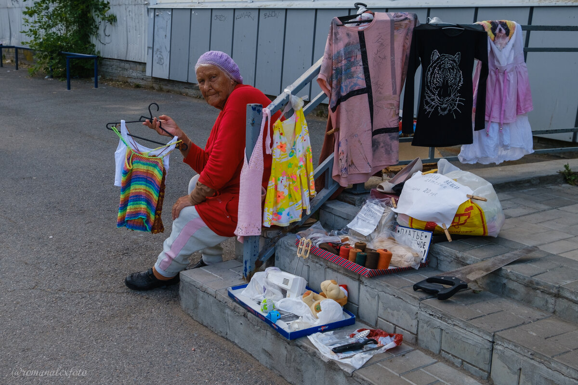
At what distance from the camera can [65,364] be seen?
3168 mm

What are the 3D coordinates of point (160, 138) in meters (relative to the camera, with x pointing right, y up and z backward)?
(-2.06, 0.87, -9.13)

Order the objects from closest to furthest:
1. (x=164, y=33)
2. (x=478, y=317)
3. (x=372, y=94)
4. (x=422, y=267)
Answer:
(x=478, y=317), (x=422, y=267), (x=372, y=94), (x=164, y=33)

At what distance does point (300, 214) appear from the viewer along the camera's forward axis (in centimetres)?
375

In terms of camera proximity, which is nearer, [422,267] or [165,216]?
[422,267]

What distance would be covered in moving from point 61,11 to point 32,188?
11620mm

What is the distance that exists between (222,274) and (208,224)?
36 cm

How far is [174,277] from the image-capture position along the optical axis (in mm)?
4102

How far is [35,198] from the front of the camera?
19.2 ft

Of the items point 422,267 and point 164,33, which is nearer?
point 422,267

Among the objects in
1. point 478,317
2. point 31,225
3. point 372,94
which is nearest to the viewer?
point 478,317

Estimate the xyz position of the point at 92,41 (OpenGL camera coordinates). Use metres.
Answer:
(-5.68, 4.37, -16.47)

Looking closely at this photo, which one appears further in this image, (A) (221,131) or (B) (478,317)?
(A) (221,131)

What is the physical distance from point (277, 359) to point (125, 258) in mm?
1956

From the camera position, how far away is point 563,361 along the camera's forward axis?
233 cm

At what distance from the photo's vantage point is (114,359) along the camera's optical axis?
128 inches

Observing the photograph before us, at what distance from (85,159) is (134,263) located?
3.46 metres

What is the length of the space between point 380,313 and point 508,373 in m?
0.79

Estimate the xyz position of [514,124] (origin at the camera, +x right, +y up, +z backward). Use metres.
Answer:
(1.88, 0.57, -4.76)

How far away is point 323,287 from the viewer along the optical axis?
10.7ft

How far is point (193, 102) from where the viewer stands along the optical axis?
1269cm

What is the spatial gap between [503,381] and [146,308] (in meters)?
2.32

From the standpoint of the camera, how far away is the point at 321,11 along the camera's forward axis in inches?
397
